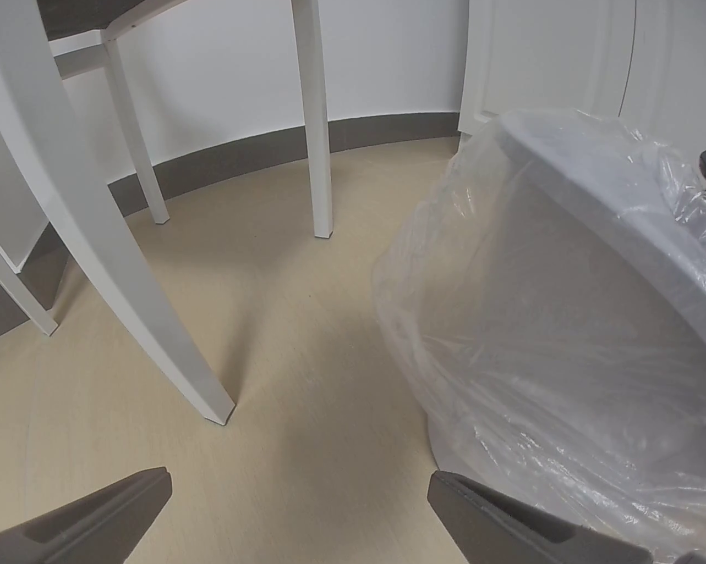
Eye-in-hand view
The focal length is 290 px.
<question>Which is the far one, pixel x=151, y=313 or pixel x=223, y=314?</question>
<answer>Pixel x=223, y=314 is more distant.</answer>
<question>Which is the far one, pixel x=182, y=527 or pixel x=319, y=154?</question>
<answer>Pixel x=319, y=154 is more distant.</answer>
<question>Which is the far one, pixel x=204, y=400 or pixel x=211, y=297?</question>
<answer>Pixel x=211, y=297 is more distant.</answer>
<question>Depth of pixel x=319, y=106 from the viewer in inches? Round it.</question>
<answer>Depth: 14 inches.</answer>
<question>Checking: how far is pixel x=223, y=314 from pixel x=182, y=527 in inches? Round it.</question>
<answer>roughly 10 inches</answer>
